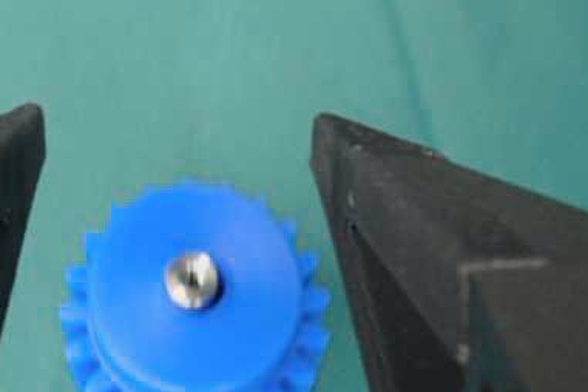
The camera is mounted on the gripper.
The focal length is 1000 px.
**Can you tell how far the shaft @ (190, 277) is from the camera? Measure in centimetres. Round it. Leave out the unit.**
22

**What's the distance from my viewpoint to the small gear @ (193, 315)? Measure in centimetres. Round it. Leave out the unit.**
22

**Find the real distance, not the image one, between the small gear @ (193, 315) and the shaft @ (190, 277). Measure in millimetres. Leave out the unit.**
9

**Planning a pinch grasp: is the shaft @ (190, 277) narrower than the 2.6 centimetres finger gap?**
yes

